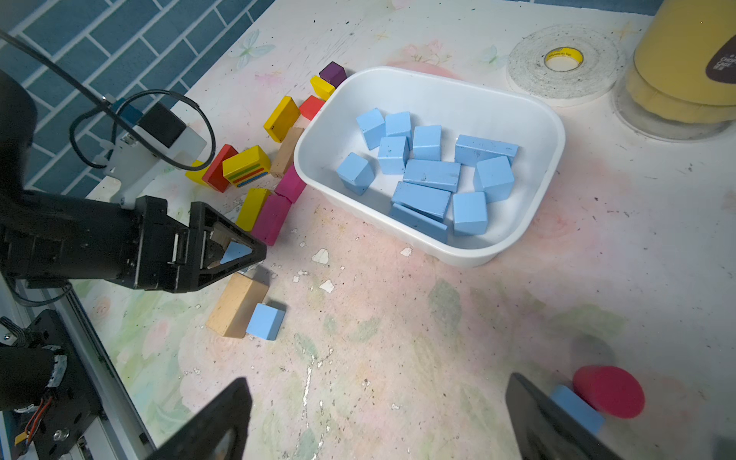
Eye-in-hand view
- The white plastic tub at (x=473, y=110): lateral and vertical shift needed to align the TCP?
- Right 10.9 cm; up 7.8 cm.
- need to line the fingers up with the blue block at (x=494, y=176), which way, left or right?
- Right.
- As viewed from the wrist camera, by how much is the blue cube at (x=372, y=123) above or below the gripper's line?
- Up 6.3 cm.
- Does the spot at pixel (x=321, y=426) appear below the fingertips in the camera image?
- Yes.
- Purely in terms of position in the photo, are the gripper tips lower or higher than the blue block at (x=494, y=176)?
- Lower.
